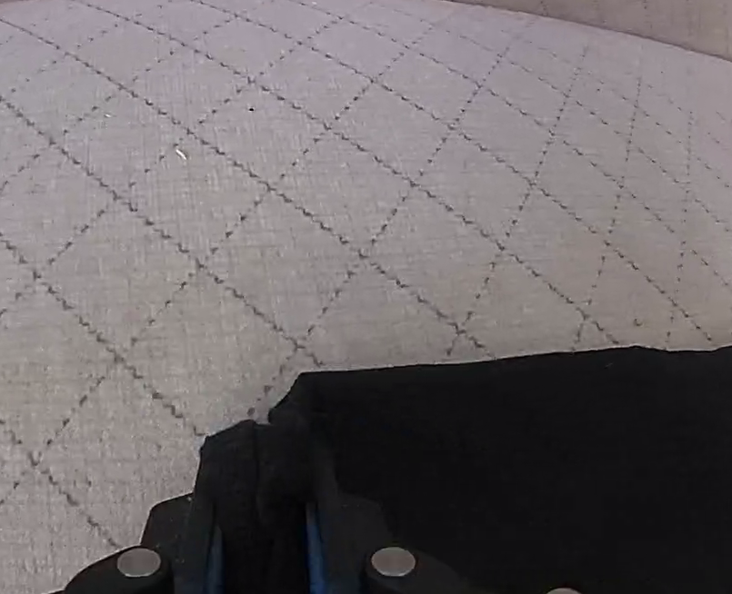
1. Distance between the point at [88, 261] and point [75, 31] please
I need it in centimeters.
12.1 cm
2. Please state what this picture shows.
The picture shows a gripper holding the edge of a piece of black fabric over a pale surface with a diamond stitching pattern.
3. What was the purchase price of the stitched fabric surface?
The photo cannot show that.
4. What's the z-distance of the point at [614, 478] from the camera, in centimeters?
13.8 cm
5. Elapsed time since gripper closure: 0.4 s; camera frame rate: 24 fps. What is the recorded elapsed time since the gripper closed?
The recorded elapsed time since the gripper closed is 0.4 s.
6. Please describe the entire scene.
A pale, greyish-pink fabric surface with dark stitching in a diamond pattern fills most of the view. In the lower part, a dark gripper with silver round fasteners and blue strips pinches the corner of a piece of black cloth, which extends to the right.
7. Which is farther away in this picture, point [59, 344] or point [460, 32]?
point [460, 32]
